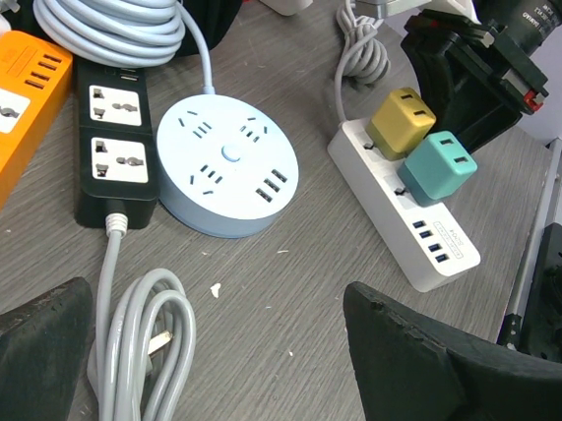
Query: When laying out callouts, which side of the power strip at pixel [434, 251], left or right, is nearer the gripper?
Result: left
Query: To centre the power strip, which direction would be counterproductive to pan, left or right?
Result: left
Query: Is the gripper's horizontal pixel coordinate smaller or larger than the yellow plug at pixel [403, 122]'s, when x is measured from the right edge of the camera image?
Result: larger
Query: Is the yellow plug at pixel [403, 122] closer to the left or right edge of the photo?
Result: right
